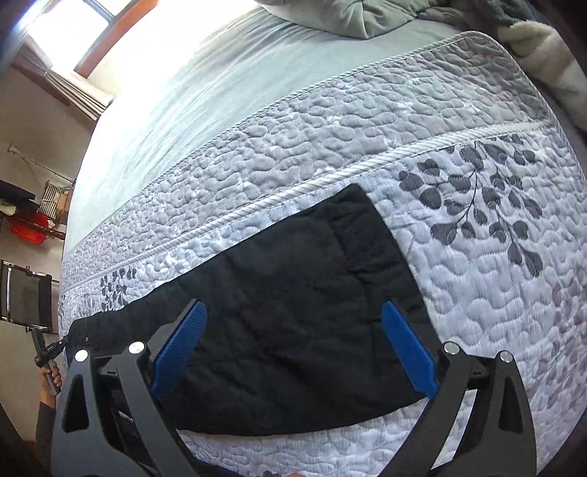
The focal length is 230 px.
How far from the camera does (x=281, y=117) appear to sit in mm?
274

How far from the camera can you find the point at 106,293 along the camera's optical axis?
0.35 m

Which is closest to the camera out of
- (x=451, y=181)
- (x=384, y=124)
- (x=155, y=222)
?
(x=451, y=181)

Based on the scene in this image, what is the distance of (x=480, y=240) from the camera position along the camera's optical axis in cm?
15.1

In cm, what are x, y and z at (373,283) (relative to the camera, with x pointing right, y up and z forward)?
(6.3, -3.5, 17.1)

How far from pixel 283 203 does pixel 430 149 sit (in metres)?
0.17

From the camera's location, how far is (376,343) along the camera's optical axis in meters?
0.16

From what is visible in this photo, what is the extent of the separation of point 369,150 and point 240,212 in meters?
0.16

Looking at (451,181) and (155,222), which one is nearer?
(451,181)

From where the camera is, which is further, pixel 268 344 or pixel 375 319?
pixel 268 344

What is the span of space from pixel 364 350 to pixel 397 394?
0.05m

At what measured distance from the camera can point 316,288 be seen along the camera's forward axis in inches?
7.37

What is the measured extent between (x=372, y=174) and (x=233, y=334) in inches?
8.20

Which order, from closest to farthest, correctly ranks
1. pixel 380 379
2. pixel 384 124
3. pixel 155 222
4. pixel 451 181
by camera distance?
pixel 380 379 < pixel 451 181 < pixel 384 124 < pixel 155 222

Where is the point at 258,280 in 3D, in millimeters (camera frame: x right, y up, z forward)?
(-35, -38, 211)

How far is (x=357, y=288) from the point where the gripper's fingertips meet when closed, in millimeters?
67

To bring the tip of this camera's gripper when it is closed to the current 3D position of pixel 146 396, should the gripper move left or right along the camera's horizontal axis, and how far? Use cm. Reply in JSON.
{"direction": "left", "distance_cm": 4.5}

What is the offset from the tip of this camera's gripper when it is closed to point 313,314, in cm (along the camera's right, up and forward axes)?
(1.5, -2.6, 5.2)

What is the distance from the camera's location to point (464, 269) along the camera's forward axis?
15.3 cm

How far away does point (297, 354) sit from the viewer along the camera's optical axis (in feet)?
0.57

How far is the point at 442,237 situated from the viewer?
0.17 metres

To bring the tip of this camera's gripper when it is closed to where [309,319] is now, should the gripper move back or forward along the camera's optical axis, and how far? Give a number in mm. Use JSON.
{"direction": "forward", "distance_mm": 52}

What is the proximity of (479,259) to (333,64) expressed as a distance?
0.33m

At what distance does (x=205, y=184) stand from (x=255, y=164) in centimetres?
8.7

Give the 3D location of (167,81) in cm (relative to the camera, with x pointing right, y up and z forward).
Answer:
(-45.6, 56.6, 55.3)

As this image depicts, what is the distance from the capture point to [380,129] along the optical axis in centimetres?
21.1

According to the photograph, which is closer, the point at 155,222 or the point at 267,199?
the point at 267,199
